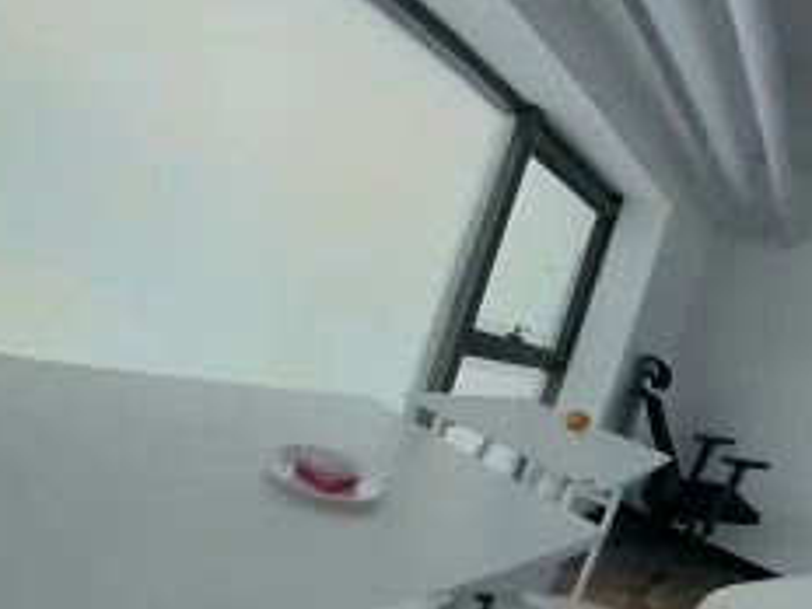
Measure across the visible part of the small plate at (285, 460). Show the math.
True size ≈ 13.9 cm
Edges: (268, 459), (379, 491)
Apparent size = √((379 - 268)² + (491 - 459)²) = 116 px
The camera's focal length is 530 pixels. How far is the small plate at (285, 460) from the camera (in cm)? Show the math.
Distance = focal length · true size / apparent size = 530 · 13.9 / 116 = 63.5 cm
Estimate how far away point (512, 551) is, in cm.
58.8
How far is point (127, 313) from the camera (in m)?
0.981
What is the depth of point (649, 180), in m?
2.045
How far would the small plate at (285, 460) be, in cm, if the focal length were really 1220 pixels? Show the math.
Distance = focal length · true size / apparent size = 1220 · 13.9 / 116 = 146.2 cm
